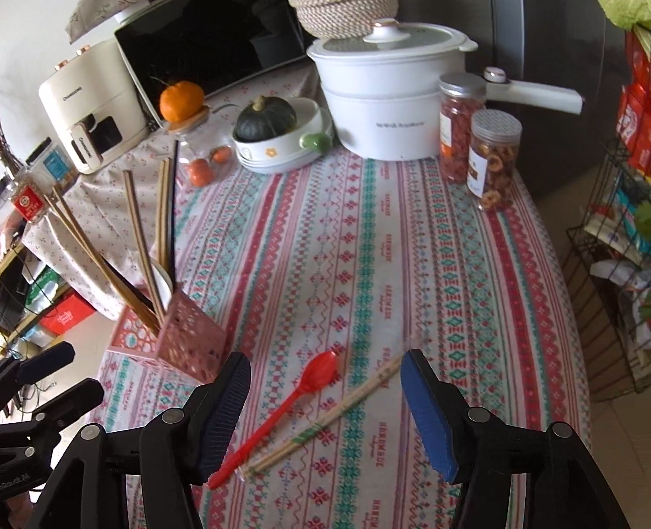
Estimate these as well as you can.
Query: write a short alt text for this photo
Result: robot grippers over a patterned kitchen table
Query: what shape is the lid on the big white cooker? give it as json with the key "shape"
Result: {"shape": "round"}
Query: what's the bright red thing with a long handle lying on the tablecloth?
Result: it's a red spoon.
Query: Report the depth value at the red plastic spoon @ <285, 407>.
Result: ~255 mm
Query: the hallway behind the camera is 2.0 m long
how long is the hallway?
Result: the hallway is 2.0 m long.
